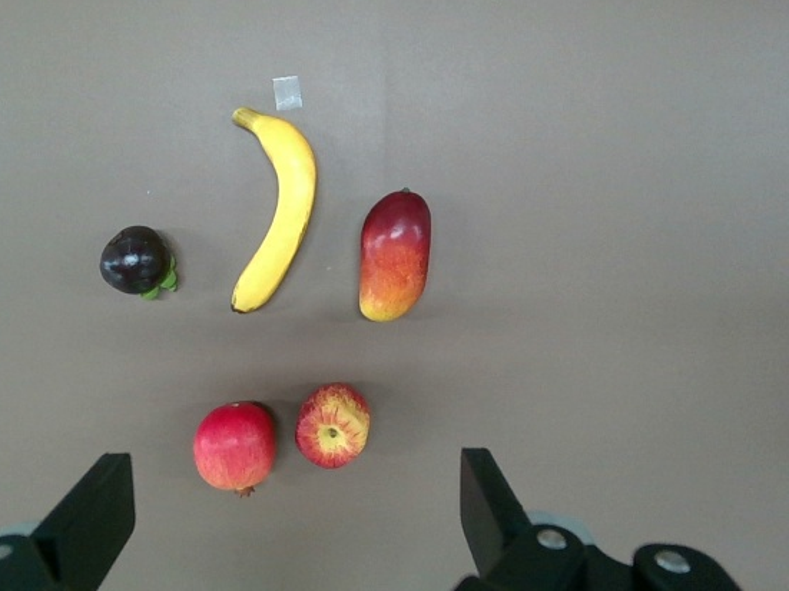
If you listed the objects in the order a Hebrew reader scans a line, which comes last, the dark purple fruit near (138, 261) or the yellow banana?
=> the dark purple fruit
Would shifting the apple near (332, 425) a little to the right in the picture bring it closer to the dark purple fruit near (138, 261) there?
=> no
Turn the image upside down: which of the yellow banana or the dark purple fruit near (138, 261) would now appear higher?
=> the dark purple fruit
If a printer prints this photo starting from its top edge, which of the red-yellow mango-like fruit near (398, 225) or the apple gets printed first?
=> the red-yellow mango-like fruit
